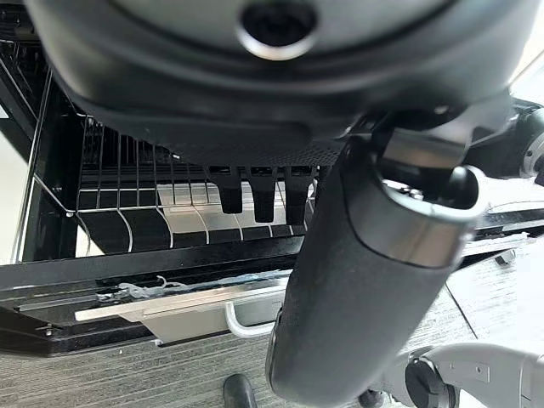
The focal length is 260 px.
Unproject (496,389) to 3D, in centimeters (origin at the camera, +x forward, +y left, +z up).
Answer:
(29.5, -25.0, -20.8)

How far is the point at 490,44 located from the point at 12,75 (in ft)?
1.221

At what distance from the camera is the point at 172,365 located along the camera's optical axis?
60.2 cm

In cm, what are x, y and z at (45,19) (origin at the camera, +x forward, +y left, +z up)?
(3.9, 3.7, 3.0)

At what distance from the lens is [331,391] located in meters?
0.079

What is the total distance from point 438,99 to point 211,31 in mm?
42

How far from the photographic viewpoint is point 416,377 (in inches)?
15.73

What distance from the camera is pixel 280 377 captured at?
84mm

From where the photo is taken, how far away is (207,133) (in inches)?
2.35

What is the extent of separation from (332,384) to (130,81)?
9.2 centimetres

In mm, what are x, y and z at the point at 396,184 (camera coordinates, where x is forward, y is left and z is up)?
(58, -25, 7)

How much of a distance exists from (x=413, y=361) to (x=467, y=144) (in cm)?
46.3

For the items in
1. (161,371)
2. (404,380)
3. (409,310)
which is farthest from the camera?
(161,371)

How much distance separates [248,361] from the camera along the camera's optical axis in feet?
2.123

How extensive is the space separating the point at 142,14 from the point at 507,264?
1381 mm

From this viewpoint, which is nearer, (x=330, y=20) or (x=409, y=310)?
(x=330, y=20)

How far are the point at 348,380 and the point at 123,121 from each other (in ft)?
0.295

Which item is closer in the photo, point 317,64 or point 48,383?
point 317,64

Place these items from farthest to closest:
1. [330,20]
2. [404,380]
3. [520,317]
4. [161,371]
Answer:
1. [520,317]
2. [161,371]
3. [404,380]
4. [330,20]

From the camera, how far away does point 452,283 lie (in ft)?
3.047

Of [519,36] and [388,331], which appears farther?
[388,331]

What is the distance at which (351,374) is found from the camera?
74 millimetres

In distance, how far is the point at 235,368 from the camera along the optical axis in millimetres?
632
